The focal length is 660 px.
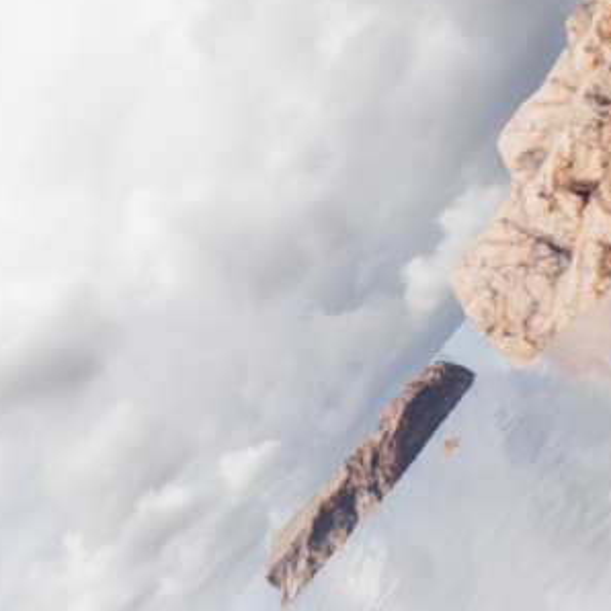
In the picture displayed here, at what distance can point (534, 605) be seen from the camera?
242ft

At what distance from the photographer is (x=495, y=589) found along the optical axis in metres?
85.7

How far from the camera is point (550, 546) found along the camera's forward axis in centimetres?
8138

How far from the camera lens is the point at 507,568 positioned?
286 feet

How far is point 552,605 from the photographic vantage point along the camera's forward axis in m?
70.6

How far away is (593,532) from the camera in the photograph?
246ft
